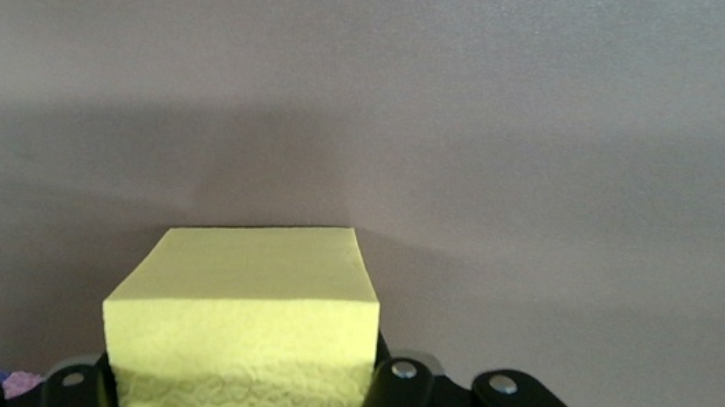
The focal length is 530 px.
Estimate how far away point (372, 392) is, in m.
0.105
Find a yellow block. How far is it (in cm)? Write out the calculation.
Location: (241, 330)
Edges: (107, 341), (376, 341)
Apparent size = 376 - 107 = 269 px
Physical size ≈ 5.8 cm
Distance = focal length · physical size / apparent size = 530 · 5.8 / 269 = 11.4 cm
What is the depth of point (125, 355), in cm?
11.6
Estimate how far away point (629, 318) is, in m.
0.169
